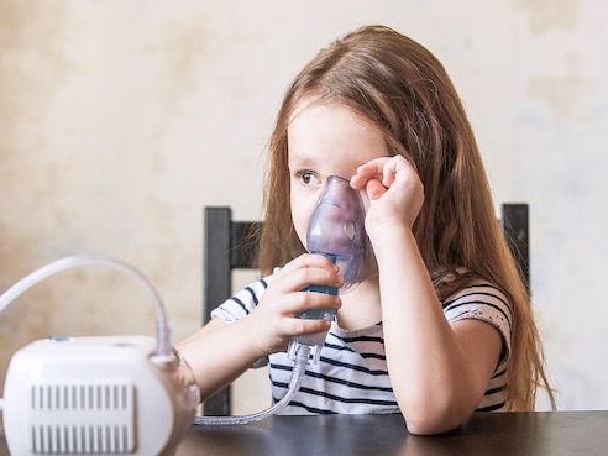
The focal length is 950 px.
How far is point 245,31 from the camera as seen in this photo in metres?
2.02

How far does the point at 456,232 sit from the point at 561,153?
0.96 m

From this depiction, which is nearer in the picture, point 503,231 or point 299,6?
point 503,231

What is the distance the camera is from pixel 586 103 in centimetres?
204

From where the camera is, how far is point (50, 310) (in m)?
2.03

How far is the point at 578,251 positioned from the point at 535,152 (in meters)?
0.24

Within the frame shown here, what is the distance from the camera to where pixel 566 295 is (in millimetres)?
2041

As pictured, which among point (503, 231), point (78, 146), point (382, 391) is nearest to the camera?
point (382, 391)

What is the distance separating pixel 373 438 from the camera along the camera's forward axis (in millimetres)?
700

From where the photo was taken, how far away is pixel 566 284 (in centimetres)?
204

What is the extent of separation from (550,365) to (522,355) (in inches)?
38.1

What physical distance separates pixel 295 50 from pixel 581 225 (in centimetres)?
73

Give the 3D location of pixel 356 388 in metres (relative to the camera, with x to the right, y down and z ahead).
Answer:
(0.06, 0.19, 1.11)

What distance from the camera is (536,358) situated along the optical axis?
1217mm

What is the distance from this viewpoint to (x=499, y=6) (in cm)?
203

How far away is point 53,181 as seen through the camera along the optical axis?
6.63 feet

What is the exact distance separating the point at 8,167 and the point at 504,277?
124 centimetres

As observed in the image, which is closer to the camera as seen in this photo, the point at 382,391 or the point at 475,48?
the point at 382,391

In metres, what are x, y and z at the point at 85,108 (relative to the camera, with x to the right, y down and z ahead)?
(-0.46, -0.25, 2.02)

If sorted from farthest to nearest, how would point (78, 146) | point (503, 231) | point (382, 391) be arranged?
1. point (78, 146)
2. point (503, 231)
3. point (382, 391)

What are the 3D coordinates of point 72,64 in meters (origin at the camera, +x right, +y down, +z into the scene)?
(-0.49, -0.35, 2.02)

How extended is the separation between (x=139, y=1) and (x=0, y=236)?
0.58 m
